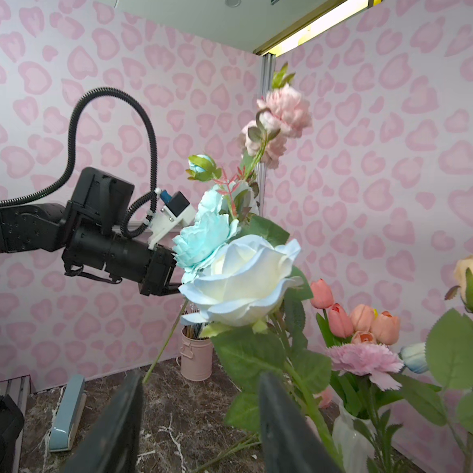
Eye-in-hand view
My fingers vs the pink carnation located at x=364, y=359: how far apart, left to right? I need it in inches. 6.3 right
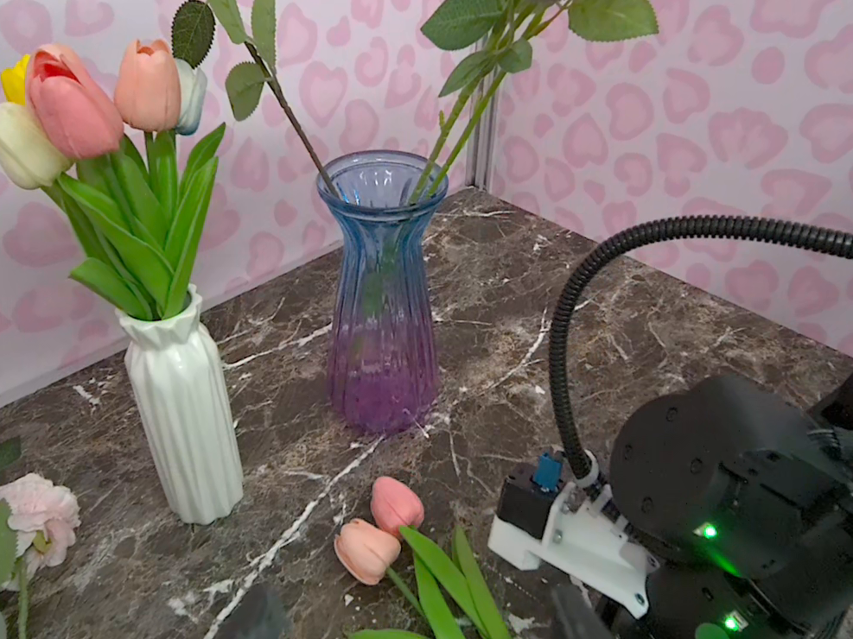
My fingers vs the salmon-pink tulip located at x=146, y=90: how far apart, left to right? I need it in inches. 5.5 left
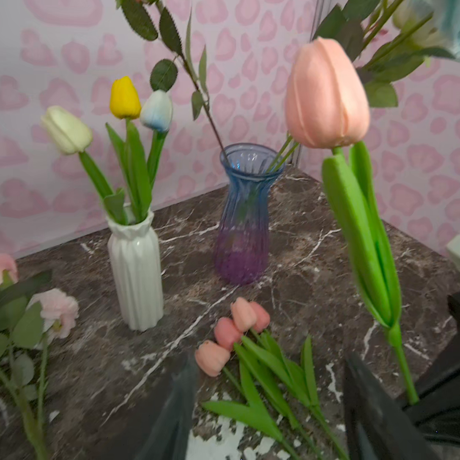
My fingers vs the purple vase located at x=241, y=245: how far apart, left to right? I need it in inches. 1.7 left
